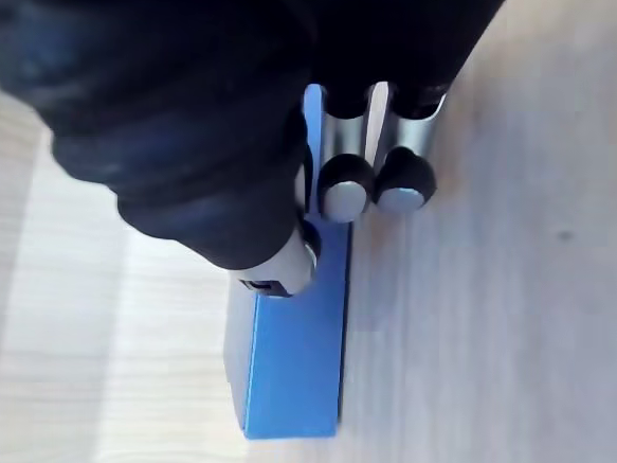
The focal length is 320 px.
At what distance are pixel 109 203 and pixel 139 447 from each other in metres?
0.240

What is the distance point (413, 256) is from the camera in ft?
0.460

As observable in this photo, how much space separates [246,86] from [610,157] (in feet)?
0.288

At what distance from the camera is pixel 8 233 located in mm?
278

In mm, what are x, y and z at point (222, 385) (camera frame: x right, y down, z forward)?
(-89, 159, 322)

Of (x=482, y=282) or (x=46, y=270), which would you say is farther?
(x=46, y=270)

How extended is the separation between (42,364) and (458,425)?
338mm

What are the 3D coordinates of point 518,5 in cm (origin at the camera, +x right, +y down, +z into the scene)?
(6.7, -7.2, 10.6)

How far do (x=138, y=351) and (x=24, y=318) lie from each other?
102 mm

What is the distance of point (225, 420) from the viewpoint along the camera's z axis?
315mm

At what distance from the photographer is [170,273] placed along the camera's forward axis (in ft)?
1.078

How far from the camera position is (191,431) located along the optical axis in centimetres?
30.3

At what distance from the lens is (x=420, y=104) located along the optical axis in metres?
0.108

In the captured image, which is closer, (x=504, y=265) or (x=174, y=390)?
(x=504, y=265)

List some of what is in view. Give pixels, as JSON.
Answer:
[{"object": "blue folder", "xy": [288, 373]}]

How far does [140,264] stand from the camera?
1.051 feet

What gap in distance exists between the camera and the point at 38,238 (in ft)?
0.945

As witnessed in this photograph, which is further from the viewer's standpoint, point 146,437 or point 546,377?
point 146,437
